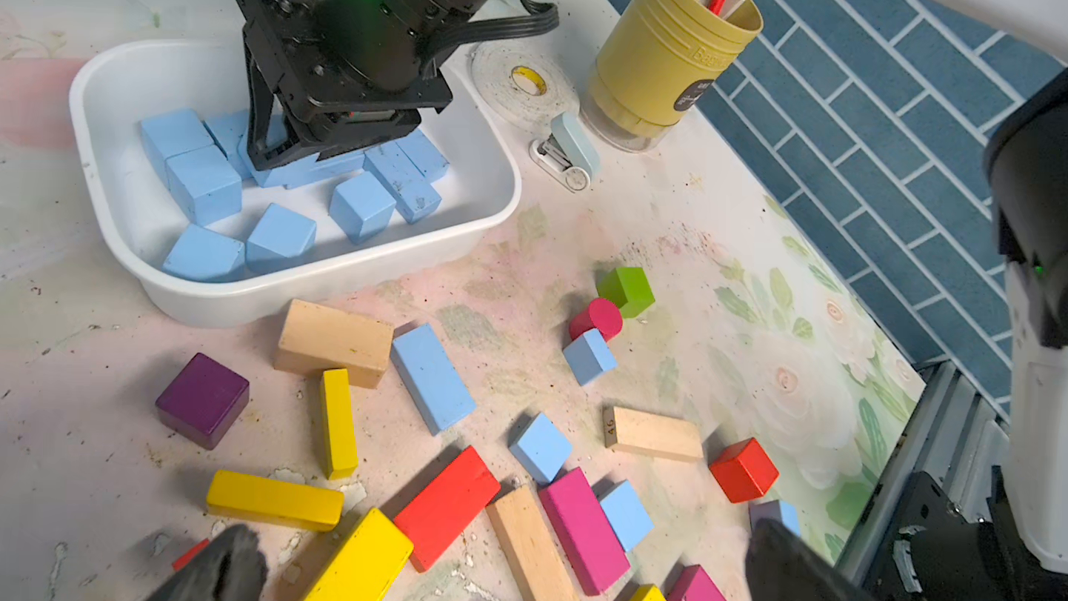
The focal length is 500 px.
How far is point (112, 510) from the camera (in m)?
0.23
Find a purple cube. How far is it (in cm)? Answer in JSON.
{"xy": [203, 399], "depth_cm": 23.8}
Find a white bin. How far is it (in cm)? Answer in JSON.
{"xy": [299, 292], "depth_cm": 27.8}
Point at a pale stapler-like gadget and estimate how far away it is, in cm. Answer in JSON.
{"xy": [567, 145], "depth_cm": 44.5}
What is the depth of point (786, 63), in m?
0.65
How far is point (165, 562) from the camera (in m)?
0.22
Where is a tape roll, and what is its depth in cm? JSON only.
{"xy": [525, 81], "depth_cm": 52.2}
